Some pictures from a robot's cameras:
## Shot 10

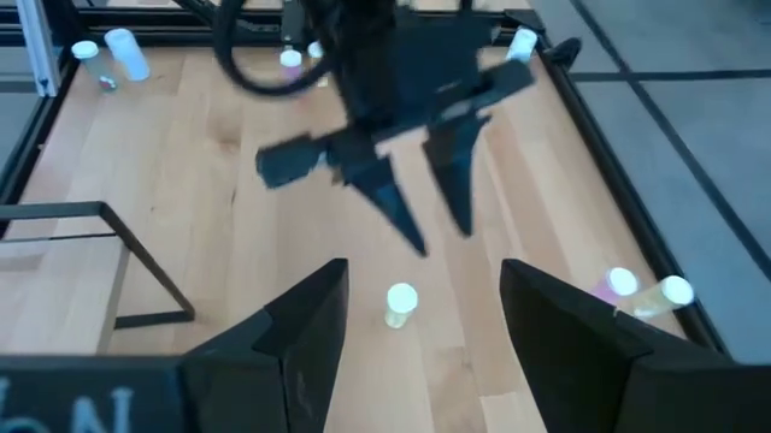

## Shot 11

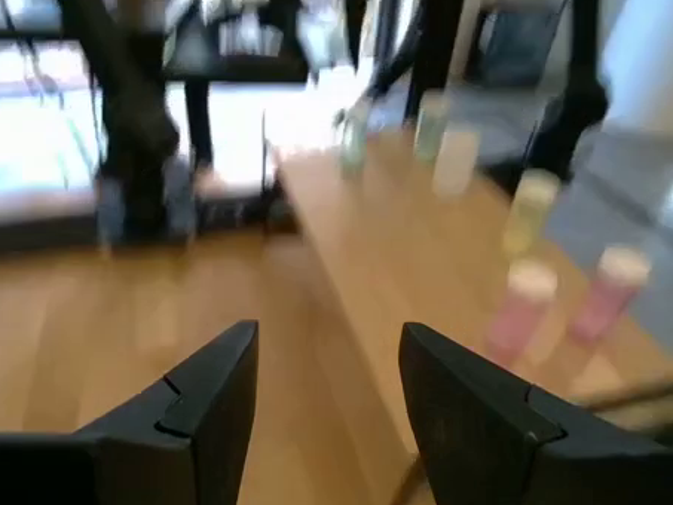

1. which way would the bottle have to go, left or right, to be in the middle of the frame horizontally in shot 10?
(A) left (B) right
(B)
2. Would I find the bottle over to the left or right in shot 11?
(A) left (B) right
(B)
